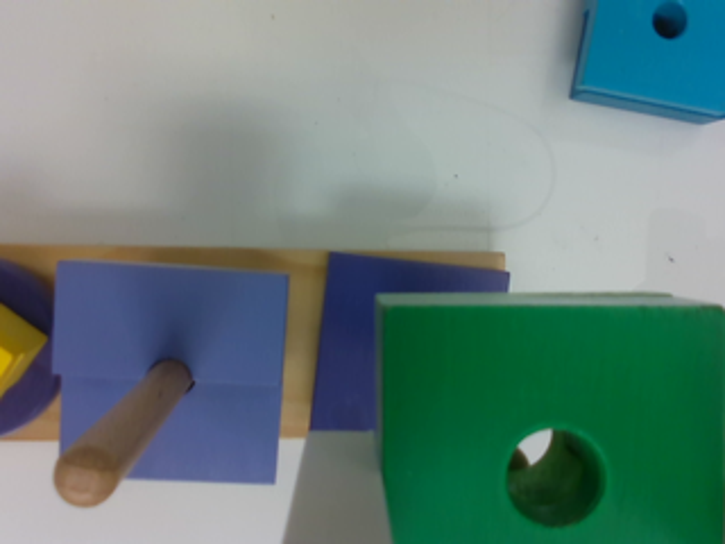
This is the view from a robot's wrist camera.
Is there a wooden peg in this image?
Yes.
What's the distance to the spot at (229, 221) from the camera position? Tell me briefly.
The spot at (229, 221) sits 32.2 centimetres from the camera.
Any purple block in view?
Yes.
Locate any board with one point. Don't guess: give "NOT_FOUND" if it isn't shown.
(302, 341)
